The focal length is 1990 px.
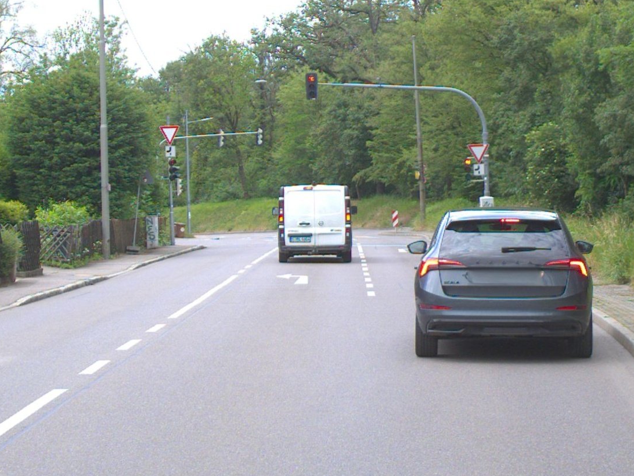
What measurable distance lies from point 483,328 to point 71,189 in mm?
42134

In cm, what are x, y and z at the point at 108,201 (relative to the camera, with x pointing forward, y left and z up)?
(5930, 623, 107)

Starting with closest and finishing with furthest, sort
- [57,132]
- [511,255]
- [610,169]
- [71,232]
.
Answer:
[511,255]
[71,232]
[57,132]
[610,169]

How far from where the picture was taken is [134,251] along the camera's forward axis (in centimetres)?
5838

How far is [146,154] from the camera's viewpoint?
197 ft

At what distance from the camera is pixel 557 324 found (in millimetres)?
18238

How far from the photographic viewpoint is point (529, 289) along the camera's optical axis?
60.3ft

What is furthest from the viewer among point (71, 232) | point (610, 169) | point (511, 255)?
point (610, 169)

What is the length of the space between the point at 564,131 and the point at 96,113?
25430 millimetres

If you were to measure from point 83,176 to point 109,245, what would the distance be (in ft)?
24.1

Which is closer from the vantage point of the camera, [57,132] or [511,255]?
[511,255]

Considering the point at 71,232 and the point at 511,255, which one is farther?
the point at 71,232

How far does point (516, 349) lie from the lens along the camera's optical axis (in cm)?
1865

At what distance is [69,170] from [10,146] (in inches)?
148

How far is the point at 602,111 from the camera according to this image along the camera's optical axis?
69.0m

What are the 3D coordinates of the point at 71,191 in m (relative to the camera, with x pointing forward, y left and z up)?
(59.47, 7.37, 1.39)

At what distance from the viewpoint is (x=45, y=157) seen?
2367 inches

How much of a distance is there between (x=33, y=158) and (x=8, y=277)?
2236 centimetres

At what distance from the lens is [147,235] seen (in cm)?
6271

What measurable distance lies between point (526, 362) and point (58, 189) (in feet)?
134

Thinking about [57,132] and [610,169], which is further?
[610,169]

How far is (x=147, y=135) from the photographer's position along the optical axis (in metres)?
60.5

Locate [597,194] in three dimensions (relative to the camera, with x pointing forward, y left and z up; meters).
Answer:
(71.83, -10.09, 1.54)
